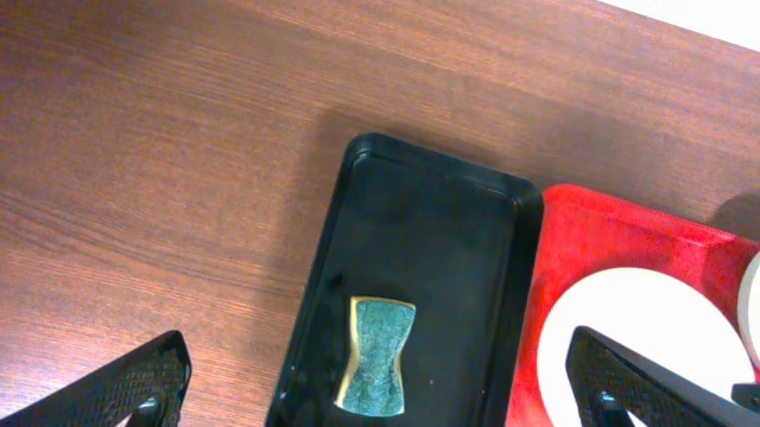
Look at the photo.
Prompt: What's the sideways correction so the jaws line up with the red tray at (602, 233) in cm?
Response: right by 22.9

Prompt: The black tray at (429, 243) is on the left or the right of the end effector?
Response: right

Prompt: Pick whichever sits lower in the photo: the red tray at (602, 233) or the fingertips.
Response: the fingertips

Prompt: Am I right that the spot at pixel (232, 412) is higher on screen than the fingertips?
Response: no

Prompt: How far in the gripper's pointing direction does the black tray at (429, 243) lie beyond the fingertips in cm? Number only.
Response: 24.7

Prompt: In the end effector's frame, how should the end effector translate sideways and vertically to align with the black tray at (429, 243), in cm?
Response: right by 4.6 and down by 11.4

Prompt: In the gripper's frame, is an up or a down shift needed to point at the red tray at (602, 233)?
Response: down

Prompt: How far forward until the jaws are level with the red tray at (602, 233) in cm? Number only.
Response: 27.7

